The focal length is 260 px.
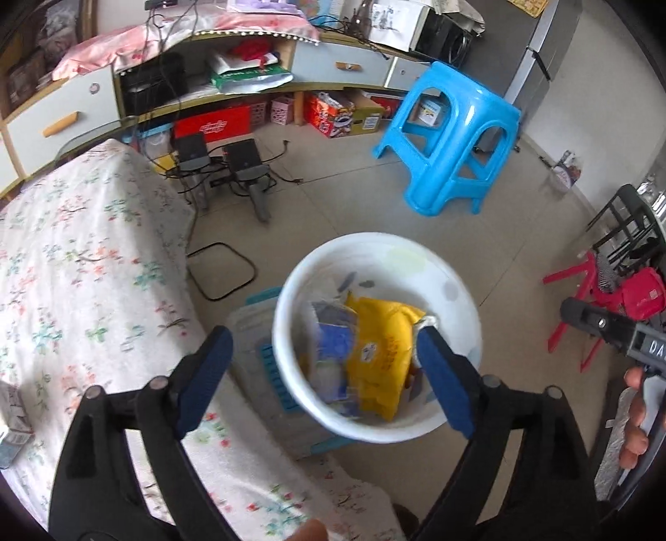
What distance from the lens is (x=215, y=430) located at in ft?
0.400

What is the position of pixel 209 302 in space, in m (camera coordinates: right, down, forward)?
(-0.236, 0.085, 0.490)

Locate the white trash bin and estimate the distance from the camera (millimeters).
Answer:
[454,291], 235 millimeters

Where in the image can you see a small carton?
(13, 420)

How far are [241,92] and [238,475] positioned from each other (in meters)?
0.852

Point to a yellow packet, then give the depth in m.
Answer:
(383, 346), 0.242 m

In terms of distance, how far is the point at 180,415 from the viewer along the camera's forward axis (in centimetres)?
5.7

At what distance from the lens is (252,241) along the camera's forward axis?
0.597 metres

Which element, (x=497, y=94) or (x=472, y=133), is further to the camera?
(x=497, y=94)

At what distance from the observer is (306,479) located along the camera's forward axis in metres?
0.127

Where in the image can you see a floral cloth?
(83, 266)

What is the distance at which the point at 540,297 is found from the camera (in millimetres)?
730

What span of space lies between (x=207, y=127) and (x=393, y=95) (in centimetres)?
90.0

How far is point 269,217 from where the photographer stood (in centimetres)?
62.9

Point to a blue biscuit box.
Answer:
[333,346]

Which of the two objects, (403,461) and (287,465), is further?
(403,461)

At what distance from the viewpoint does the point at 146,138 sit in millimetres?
590

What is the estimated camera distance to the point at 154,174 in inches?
12.96

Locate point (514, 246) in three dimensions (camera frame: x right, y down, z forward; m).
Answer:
(0.799, -0.066, 0.852)

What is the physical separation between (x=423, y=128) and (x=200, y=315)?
1.055 meters

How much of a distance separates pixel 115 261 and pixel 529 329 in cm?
100.8

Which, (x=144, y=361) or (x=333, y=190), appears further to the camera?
(x=333, y=190)
